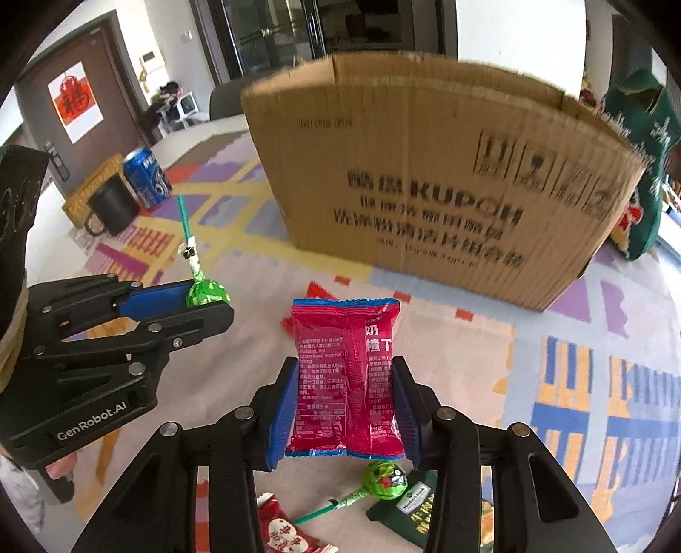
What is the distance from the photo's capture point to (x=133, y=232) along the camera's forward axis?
0.340m

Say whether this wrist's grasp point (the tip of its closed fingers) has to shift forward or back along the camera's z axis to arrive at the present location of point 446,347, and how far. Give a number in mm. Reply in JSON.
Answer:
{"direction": "forward", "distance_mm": 44}

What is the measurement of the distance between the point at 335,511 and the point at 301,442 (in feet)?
0.248

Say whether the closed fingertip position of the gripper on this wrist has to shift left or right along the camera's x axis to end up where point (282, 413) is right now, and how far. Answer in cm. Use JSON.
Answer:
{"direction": "left", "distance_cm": 2.1}

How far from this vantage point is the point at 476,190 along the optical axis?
0.117m

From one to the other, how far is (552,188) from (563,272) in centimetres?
6.6

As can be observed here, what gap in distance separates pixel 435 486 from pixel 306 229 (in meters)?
0.208

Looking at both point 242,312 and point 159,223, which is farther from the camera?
point 159,223

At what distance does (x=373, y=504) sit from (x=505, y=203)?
0.190 meters

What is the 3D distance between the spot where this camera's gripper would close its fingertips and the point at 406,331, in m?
0.072

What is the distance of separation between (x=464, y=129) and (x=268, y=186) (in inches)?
11.29

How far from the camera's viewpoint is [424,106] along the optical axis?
0.092 m

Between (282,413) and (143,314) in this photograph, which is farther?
(143,314)

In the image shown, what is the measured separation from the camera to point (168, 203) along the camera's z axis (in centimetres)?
36.2

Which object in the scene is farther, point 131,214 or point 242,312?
point 131,214

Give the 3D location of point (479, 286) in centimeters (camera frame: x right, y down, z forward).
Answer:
(10.3, -0.5, 18.2)

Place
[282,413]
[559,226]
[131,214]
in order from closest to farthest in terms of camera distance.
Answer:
[282,413]
[559,226]
[131,214]

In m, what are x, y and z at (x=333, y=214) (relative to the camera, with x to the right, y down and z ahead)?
(-0.007, -0.056, 0.182)

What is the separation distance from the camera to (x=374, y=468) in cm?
12.1

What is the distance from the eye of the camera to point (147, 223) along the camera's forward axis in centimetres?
34.1

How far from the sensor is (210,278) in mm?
241

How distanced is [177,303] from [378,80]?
159mm

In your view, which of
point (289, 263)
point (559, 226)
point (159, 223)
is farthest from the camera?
point (159, 223)

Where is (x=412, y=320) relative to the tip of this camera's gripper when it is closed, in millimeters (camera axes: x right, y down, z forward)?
(49, -16, 59)

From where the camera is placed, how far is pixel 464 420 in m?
0.066

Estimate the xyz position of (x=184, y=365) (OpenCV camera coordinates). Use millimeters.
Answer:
(-139, 62, 191)

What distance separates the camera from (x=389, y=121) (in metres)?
0.105
